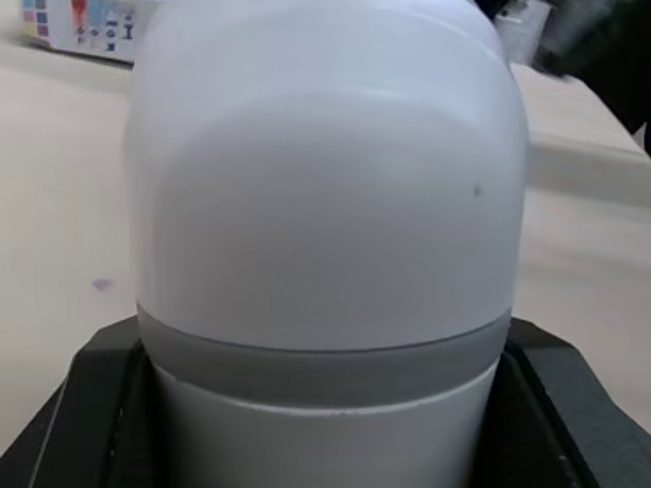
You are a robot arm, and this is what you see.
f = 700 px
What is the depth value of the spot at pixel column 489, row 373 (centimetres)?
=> ~7.4 centimetres
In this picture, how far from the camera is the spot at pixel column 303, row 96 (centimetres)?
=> ~6.3 centimetres
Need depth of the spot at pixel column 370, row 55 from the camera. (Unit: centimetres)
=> ~6.5 centimetres
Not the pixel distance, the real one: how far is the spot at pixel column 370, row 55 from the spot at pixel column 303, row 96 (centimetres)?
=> ~0.8 centimetres
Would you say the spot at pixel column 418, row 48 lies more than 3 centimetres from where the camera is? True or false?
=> True
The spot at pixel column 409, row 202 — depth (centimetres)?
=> ~6.4 centimetres
